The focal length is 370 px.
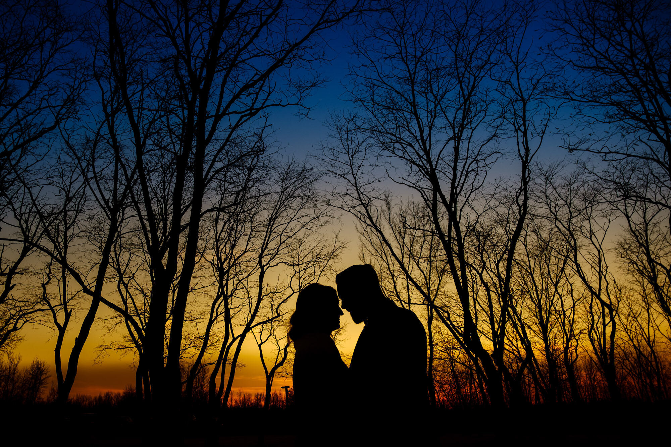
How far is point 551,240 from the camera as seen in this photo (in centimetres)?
1877

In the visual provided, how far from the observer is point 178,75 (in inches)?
198

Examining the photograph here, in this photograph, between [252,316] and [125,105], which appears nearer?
[125,105]

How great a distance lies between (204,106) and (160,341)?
2935 millimetres

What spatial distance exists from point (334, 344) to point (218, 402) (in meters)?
15.0

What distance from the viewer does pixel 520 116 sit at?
8102 mm

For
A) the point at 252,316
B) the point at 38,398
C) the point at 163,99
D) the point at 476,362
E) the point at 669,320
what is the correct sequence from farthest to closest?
the point at 38,398 → the point at 669,320 → the point at 252,316 → the point at 476,362 → the point at 163,99

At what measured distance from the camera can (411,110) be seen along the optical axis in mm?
8273

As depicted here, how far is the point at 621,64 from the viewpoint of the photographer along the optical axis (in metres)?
6.38

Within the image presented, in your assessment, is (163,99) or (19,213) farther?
(19,213)

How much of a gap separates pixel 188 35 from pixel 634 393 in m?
41.4

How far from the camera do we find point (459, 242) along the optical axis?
7648mm

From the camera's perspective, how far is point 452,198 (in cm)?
796

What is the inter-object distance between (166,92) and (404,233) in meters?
11.9

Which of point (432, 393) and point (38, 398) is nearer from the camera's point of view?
point (432, 393)

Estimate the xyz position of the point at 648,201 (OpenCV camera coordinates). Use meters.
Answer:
(5.79, -0.42, 6.91)

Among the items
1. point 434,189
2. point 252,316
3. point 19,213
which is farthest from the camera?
point 252,316

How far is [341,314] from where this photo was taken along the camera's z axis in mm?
2631

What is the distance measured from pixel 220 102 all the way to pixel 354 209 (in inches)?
220

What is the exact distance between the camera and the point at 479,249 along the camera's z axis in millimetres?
11117

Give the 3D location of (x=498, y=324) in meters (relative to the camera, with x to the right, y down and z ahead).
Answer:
(4.22, 2.63, 9.69)

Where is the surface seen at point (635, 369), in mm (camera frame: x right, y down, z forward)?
(24310, 11809, 30250)

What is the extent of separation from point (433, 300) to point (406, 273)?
11.3m
